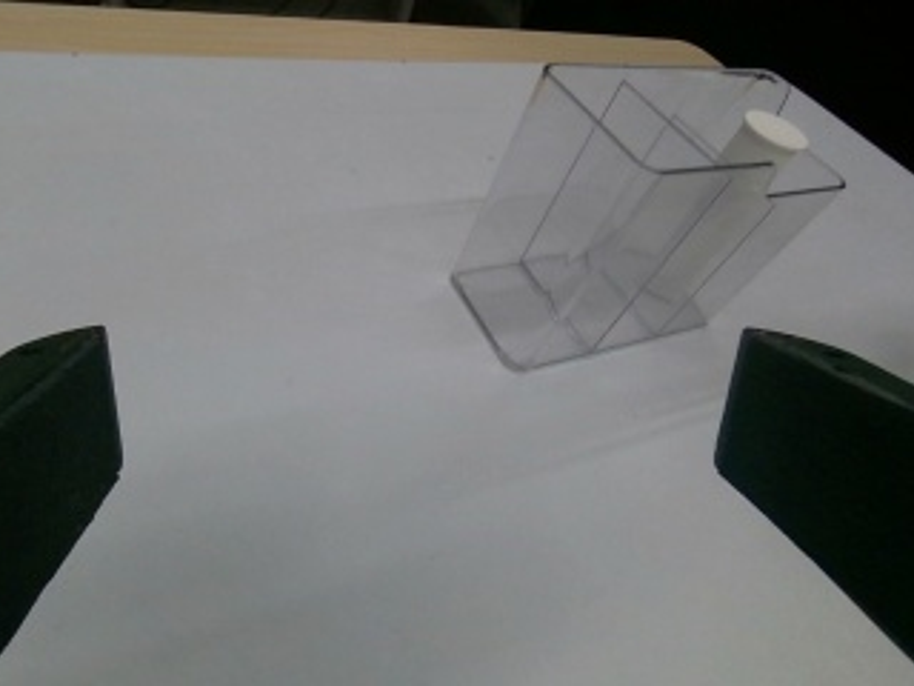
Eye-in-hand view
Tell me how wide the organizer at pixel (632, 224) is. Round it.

about 0.16 metres

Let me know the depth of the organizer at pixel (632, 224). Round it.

about 0.20 metres

